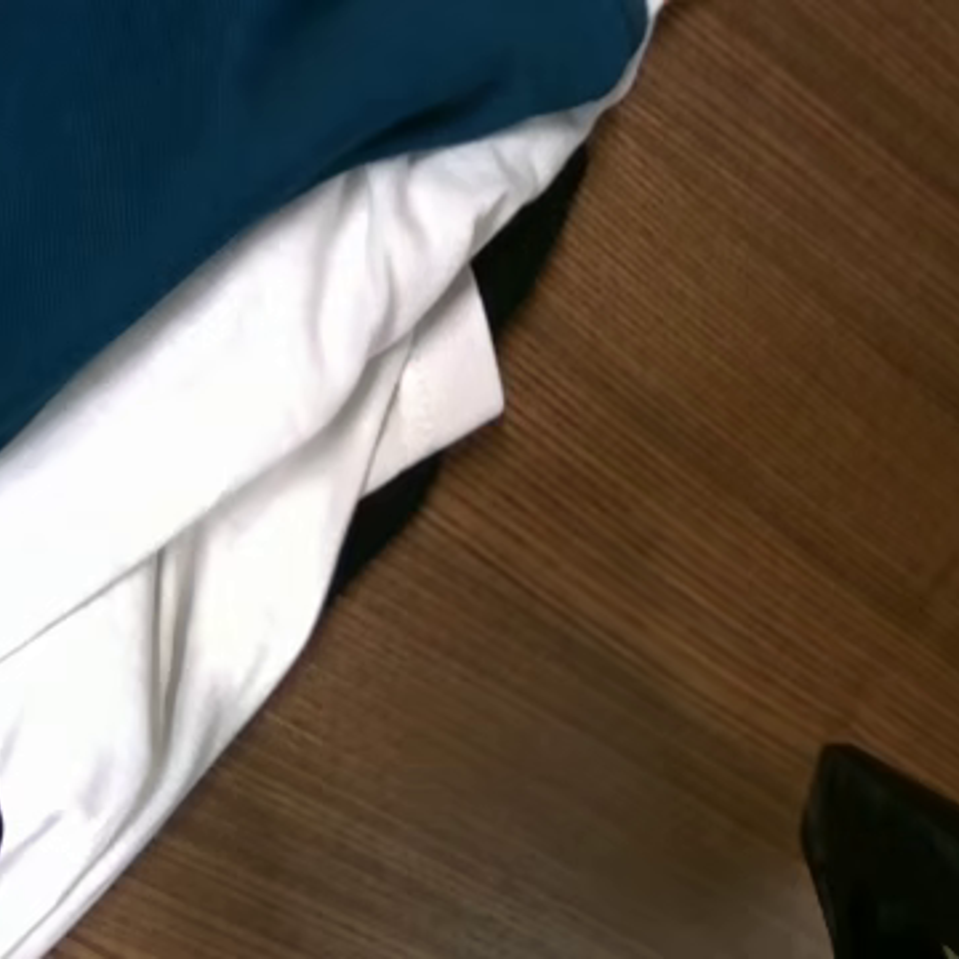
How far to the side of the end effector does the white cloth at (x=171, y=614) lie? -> Maybe 0.047 m to the left.
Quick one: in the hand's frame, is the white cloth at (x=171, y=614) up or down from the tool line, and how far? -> It's 0.029 m down.
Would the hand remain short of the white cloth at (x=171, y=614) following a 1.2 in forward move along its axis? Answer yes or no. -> Yes
